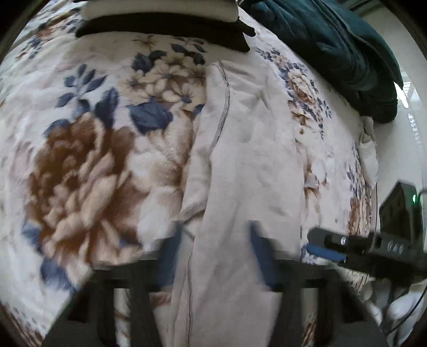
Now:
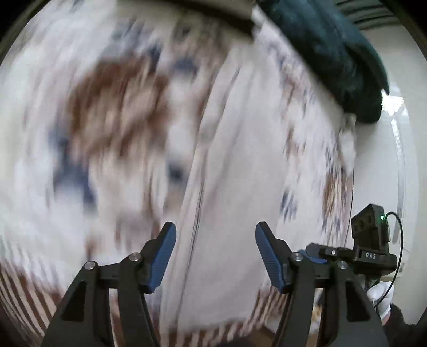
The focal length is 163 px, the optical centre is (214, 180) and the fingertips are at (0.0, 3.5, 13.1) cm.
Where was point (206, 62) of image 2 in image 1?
[185, 91]
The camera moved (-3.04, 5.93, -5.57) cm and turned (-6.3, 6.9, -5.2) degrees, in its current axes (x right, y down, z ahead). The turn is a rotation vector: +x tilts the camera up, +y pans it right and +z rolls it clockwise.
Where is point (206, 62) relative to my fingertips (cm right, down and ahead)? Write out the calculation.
Same point in image 1: (185, 91)
Lens distortion: large, but it mostly cancels out here
Corrected for the turn = (185, 91) rotated by (6.3, -6.9, 5.2) degrees = (171, 60)
Disparity in x = 171 - 206 = -35 px
Pixels from centre = 171 - 214 = -43 px
Depth = (focal length * move right - pixels from centre * move ahead) / disparity = (163 * (-3.04) - (-43) * (-5.57)) / (-35) = (-495.52 - 239.51) / (-35) = -735.03 / (-35) = 21.0 cm
Right of the camera ≈ -1.2 cm
Down from the camera ≈ -18.7 cm
From the fingertips = (right, down, depth) - fingertips = (-1.2, -18.7, 21.0) - (0.0, 3.5, 13.1) = (-1.2, -22.2, 7.9) cm
If I closed now, would that point be between the fingertips? no
